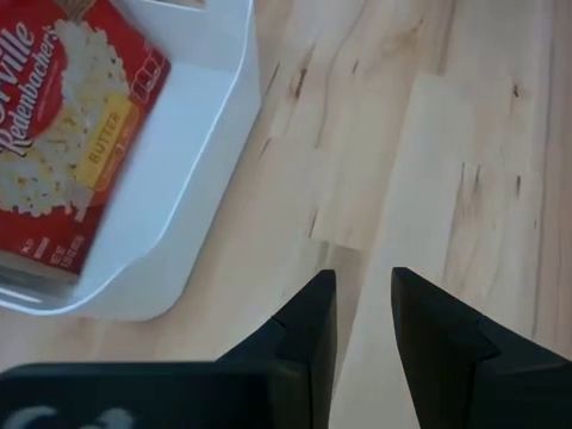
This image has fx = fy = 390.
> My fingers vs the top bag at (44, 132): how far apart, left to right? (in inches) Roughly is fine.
left: 6
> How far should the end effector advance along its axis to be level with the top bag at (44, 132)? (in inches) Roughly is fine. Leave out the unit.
4
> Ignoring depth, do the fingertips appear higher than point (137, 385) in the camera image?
yes
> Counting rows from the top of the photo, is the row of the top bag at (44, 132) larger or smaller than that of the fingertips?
smaller
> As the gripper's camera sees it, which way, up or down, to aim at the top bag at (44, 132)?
up
